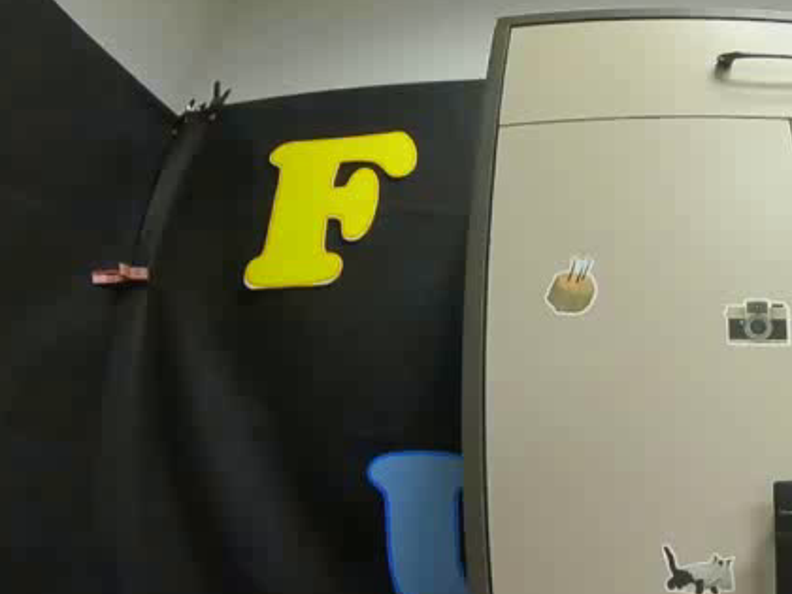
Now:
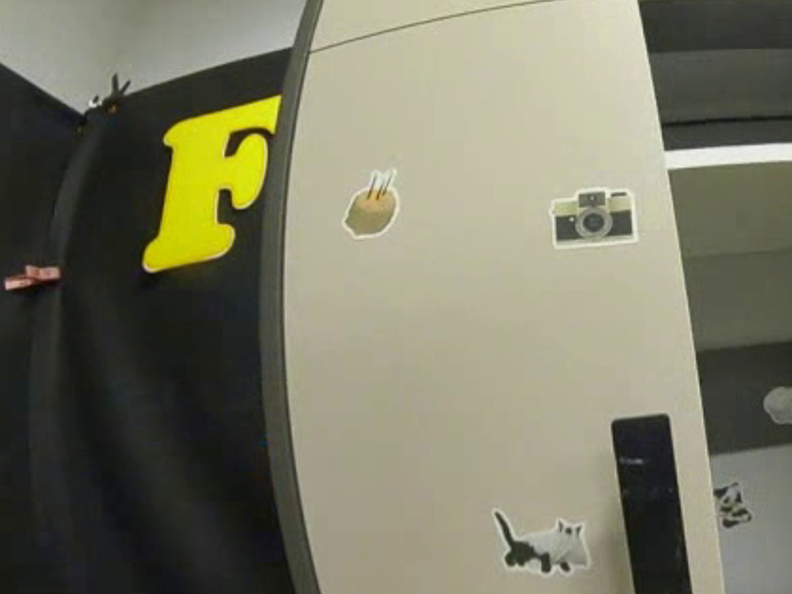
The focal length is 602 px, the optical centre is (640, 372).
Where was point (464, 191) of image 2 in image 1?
[654, 286]
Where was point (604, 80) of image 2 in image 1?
[766, 201]
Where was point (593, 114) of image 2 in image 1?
[758, 231]
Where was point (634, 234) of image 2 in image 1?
[789, 339]
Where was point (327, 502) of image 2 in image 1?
[512, 533]
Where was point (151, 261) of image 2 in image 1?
[253, 278]
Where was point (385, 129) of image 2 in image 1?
[580, 218]
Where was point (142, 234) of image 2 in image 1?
[243, 250]
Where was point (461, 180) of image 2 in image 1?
[651, 275]
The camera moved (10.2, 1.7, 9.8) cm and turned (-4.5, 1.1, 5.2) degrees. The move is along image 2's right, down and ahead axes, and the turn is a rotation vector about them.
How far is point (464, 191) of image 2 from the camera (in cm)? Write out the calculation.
In image 1: (654, 286)
Lens distortion: too large to triangulate
Estimated depth ≈ 34.7 cm
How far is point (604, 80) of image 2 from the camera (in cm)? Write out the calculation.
In image 1: (766, 201)
Lens distortion: too large to triangulate
Estimated depth ≈ 35.8 cm
